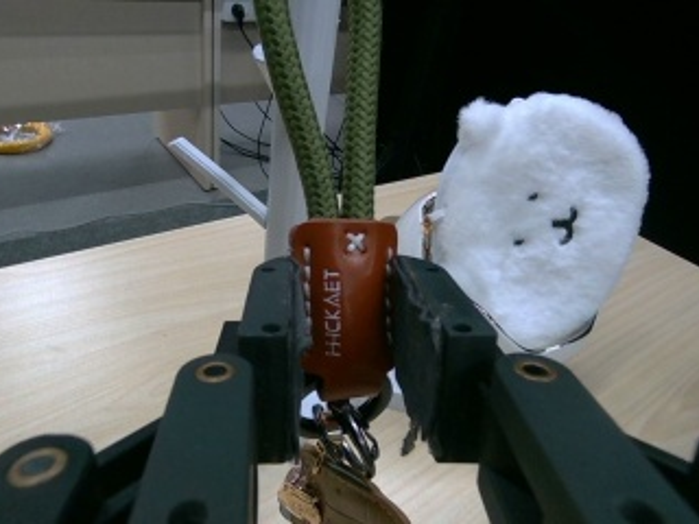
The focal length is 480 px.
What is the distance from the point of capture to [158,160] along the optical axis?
6.218ft

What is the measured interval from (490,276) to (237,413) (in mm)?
234

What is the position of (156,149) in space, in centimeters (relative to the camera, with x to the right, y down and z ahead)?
(-83.5, -48.5, 197.6)

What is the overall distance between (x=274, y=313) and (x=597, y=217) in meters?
0.260

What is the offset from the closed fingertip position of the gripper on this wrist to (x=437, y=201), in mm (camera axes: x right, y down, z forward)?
(49, -41, 154)

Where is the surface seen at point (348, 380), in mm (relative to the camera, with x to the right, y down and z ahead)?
(0, 25, 100)

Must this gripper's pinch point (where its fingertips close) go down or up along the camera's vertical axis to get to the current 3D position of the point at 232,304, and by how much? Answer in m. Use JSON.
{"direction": "down", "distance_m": 0.025}

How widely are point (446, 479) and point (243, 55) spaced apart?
5.096 feet

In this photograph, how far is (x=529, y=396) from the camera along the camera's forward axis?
0.067m

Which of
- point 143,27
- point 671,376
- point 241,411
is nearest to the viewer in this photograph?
point 241,411

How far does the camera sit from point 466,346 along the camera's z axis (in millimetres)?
77

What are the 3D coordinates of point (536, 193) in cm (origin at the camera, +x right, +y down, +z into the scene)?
(10.5, -3.9, 27.8)

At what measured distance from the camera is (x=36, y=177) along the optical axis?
1.640m

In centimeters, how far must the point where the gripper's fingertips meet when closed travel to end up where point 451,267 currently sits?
16.4

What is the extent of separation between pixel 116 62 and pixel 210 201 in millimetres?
559

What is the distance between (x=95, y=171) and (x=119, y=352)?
170.8 cm

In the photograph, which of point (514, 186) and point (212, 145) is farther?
point (212, 145)

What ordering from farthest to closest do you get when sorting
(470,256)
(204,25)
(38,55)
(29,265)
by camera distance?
(204,25)
(38,55)
(29,265)
(470,256)

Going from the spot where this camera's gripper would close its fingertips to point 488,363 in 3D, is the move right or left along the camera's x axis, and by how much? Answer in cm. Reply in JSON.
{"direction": "right", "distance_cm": 2.3}

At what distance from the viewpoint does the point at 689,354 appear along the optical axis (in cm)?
40.3

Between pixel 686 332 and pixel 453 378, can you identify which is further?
pixel 686 332

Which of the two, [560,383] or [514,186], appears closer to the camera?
[560,383]

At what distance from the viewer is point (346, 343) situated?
0.100 m

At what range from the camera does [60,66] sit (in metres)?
1.223

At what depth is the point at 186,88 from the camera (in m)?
1.479

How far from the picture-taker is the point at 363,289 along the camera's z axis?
0.332 ft

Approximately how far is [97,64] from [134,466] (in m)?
1.511
